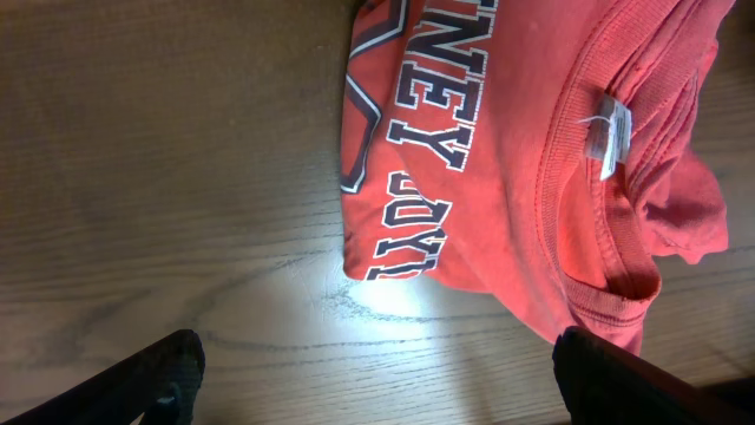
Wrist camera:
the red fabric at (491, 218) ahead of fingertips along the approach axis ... 10.5 centimeters
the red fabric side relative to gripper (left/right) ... right
